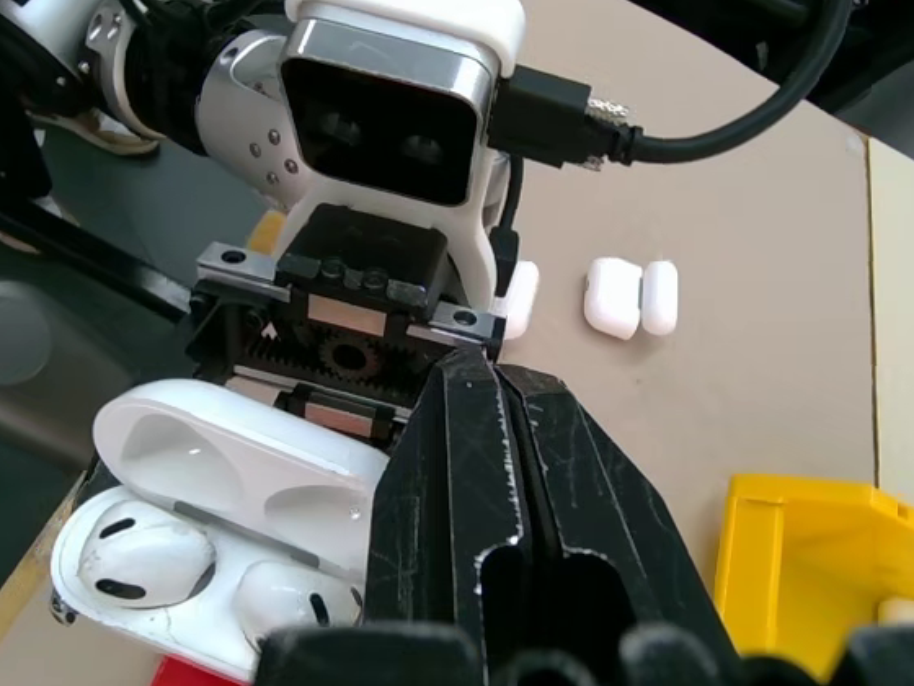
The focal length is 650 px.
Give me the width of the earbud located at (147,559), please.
19 mm

